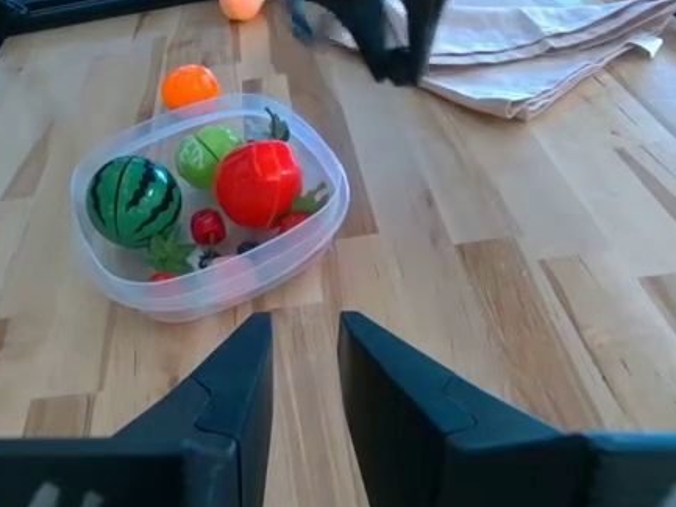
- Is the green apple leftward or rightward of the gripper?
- Left
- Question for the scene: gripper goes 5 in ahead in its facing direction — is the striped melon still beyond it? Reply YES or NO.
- YES
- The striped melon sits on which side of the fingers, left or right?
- Left
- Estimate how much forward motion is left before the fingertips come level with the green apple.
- 9.4 in
